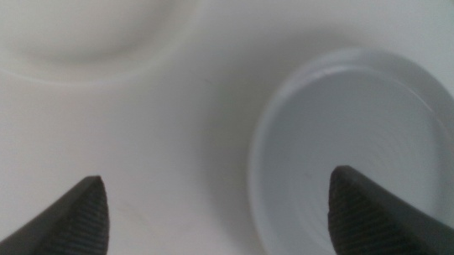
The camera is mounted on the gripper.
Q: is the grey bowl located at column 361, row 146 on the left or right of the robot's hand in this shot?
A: Right
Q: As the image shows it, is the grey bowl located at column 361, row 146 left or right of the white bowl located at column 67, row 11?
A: Right
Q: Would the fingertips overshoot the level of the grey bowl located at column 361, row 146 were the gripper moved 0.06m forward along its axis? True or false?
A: False
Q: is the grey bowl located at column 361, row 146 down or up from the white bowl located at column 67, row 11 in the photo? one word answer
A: Down
